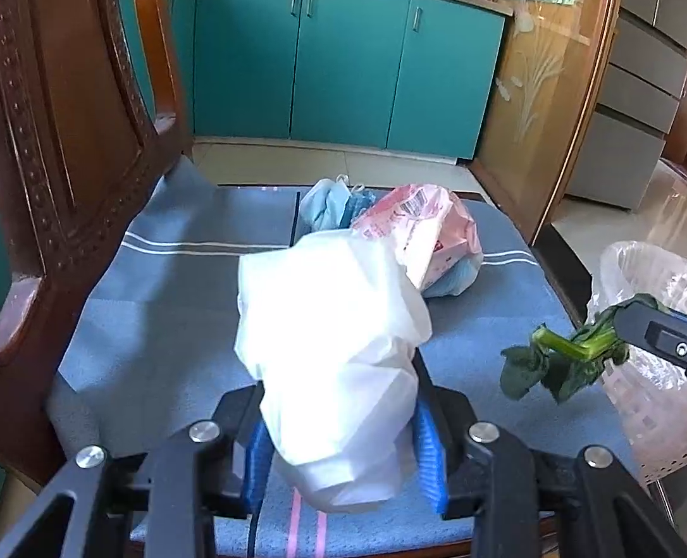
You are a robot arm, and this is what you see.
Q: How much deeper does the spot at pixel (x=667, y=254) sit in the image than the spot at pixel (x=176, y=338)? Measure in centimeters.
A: roughly 10.6 centimetres
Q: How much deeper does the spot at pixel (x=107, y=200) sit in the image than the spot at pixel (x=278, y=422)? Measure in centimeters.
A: roughly 16.2 centimetres
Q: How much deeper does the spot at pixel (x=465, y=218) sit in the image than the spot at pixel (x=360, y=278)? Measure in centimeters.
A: roughly 21.4 centimetres
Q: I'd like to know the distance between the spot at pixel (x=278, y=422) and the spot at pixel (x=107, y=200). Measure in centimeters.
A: roughly 24.5 centimetres
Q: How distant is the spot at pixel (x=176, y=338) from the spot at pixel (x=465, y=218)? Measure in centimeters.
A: roughly 25.1 centimetres
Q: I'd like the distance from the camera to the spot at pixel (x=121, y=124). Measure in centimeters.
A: roughly 26.6 centimetres
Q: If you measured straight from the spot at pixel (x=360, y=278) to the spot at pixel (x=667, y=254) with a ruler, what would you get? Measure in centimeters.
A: roughly 50.6 centimetres
